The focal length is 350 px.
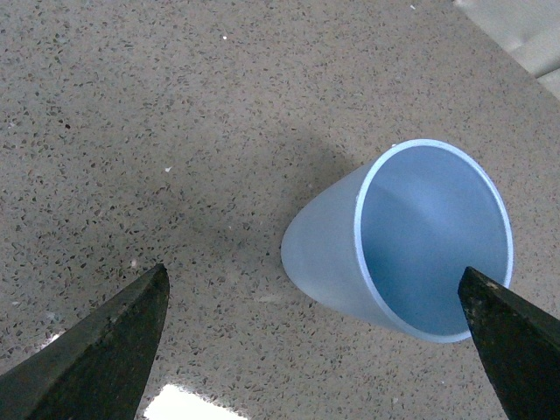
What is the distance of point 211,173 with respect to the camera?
0.212 m

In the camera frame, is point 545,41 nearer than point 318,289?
No

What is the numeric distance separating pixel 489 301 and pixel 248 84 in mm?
196

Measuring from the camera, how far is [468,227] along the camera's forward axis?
160 mm

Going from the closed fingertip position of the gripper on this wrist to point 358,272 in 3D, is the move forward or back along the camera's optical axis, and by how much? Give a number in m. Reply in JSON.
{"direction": "forward", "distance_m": 0.018}

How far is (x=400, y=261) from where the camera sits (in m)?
0.196

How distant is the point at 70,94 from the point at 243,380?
18.7cm

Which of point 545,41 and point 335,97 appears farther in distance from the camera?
point 545,41

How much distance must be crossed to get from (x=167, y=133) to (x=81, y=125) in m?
0.045

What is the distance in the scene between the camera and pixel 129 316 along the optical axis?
78 mm

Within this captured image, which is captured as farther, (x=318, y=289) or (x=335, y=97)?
(x=335, y=97)

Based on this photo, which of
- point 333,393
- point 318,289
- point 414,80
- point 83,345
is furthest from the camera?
point 414,80

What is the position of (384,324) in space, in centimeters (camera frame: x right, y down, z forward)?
(3.9, 4.0, 12.9)

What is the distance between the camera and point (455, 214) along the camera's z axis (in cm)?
16.5

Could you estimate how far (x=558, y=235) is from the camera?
0.333 meters

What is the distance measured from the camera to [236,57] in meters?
0.234

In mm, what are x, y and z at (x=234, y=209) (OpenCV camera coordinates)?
(-28, -4, 214)

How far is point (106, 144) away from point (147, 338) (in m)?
0.141

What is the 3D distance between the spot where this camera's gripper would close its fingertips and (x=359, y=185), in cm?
4.6

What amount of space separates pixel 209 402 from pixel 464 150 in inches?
11.00

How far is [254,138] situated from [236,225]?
58 millimetres

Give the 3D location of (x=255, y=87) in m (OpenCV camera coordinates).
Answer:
(-0.017, -0.086, 0.235)

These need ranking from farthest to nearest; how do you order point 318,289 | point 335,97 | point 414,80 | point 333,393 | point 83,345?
point 414,80, point 335,97, point 333,393, point 318,289, point 83,345

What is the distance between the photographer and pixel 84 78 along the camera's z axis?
0.639 feet

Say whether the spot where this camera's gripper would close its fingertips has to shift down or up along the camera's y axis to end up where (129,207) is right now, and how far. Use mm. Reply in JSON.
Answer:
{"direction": "up", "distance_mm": 26}

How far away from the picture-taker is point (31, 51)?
0.187 meters

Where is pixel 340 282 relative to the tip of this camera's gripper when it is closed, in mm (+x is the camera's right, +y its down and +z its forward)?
(15, 4, 33)
